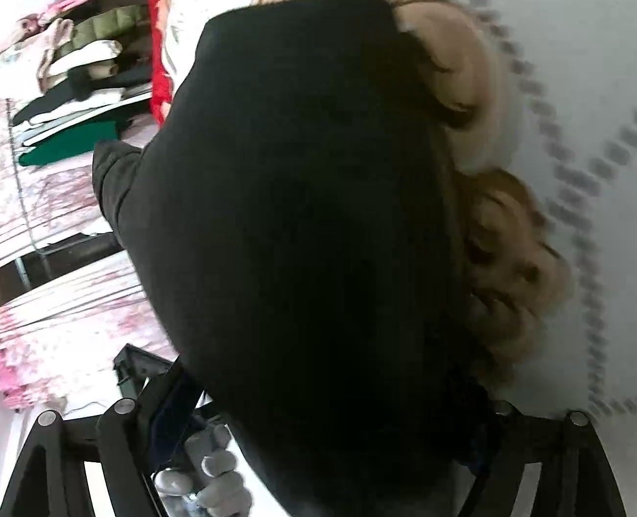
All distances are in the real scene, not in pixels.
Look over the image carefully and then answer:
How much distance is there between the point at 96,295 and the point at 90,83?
171.6 cm

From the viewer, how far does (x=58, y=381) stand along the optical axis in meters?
1.828

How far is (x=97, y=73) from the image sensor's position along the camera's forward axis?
1023mm

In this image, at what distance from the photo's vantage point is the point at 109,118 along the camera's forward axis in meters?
1.260

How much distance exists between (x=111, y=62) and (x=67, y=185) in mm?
954

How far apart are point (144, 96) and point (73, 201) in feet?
3.202

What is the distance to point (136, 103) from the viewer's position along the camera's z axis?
1.322 metres

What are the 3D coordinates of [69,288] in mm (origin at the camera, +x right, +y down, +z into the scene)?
(-2152, 231, 1913)

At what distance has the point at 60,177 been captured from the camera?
1431mm

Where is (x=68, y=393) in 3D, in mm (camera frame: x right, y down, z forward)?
(-2346, 1249, 1854)

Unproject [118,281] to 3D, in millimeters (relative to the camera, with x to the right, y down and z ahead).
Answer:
(-1639, 177, 2050)

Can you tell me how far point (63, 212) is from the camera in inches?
60.67

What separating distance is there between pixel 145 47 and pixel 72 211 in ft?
4.078

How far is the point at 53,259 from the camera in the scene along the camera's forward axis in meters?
1.832

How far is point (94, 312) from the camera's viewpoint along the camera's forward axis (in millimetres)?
1992

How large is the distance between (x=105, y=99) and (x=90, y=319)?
1821 millimetres

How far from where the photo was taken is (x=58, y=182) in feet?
4.697
